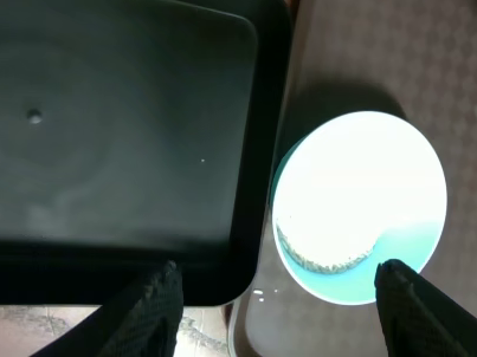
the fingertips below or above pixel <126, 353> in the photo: above
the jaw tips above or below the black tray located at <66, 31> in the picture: below
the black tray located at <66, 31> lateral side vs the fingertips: left
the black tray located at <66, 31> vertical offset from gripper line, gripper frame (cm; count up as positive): +3.4
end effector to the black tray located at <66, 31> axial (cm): 15.6
